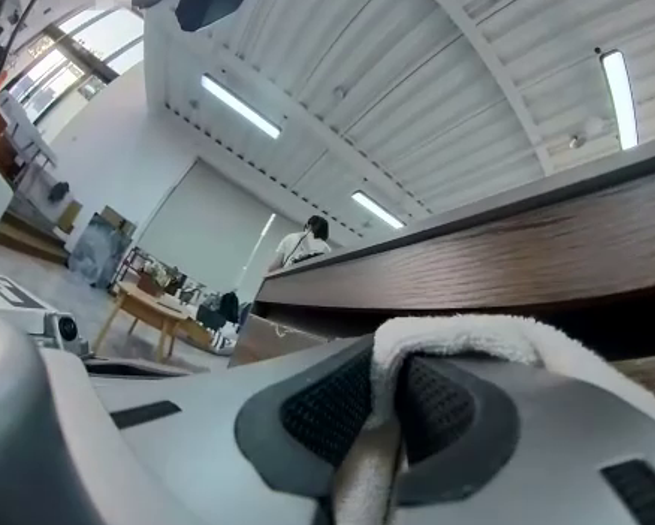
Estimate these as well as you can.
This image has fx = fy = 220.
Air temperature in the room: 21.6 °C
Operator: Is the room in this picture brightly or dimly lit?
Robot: Brightly lit
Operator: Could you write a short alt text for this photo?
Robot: A tilted wide-angle view of a gripper holding a fluffy cloth beside a wood-grain edge, with a person in the background of a large room.
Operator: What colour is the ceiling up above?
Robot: The ceiling is white.
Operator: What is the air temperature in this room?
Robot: 21.6 °C
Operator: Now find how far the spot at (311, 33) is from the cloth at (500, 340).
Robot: Just about 2.71m.
